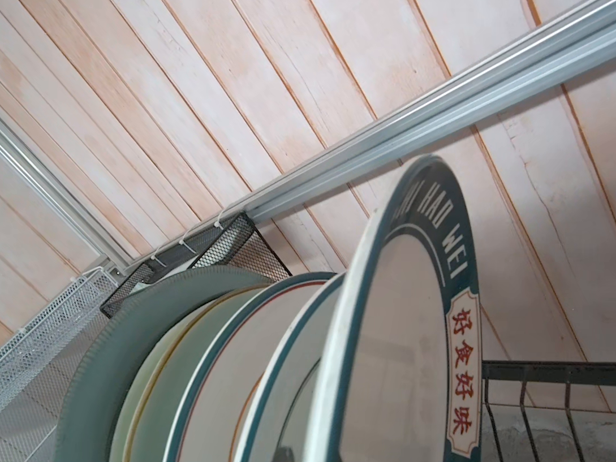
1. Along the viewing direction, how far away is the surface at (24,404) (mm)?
About 624mm.
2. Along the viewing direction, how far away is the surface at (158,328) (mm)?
About 244mm.
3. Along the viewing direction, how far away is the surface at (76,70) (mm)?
About 534mm.
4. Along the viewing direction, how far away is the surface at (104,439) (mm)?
About 208mm.
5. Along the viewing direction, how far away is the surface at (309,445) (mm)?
About 64mm.
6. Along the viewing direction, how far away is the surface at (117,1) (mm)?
About 436mm.
